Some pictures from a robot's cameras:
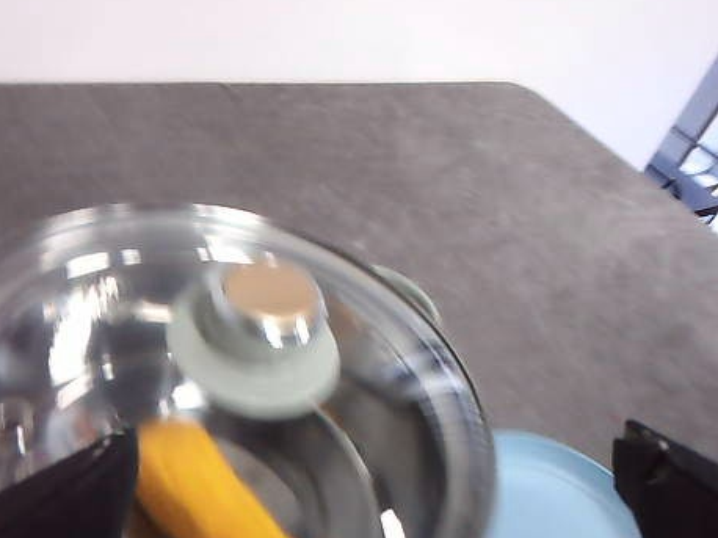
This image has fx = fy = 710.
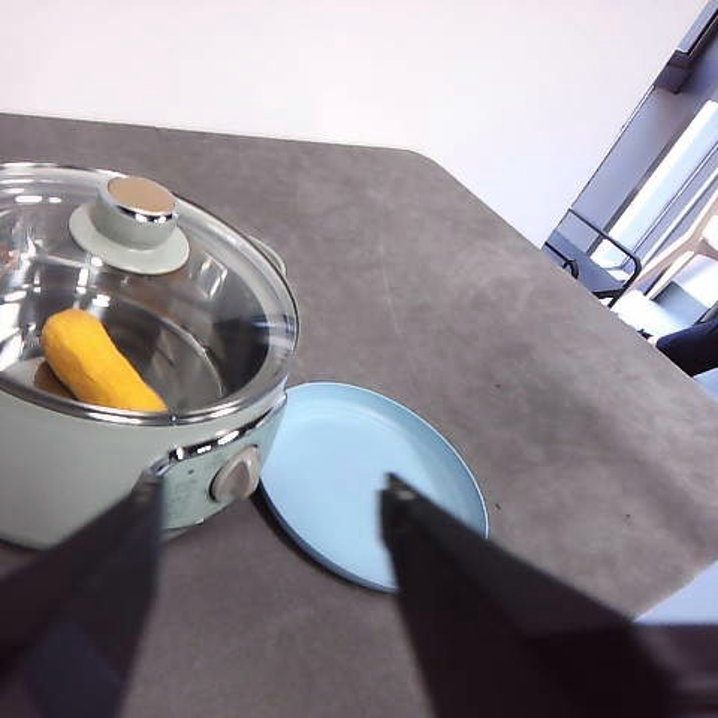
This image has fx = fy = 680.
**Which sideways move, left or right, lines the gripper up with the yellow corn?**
left

